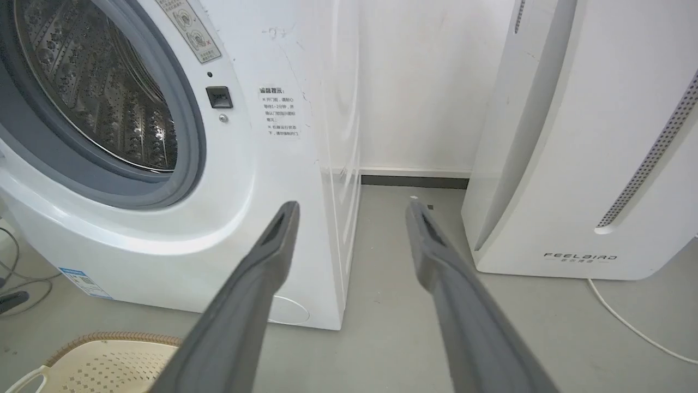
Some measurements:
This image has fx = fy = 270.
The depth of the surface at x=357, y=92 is 26 inches.
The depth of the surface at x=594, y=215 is 18 inches.
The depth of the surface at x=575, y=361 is 19 inches.
